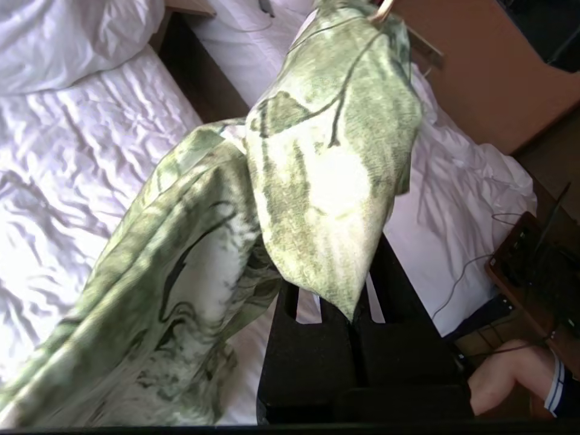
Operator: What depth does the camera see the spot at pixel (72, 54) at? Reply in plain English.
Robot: Looking through the camera, the spot at pixel (72, 54) is about 0.876 m away.
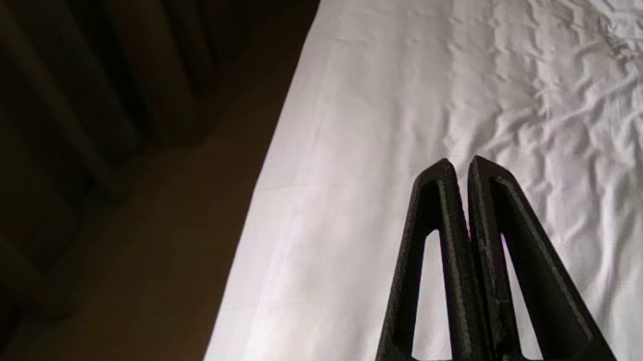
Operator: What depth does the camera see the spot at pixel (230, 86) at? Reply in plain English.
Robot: Looking through the camera, the spot at pixel (230, 86) is about 1.792 m away.
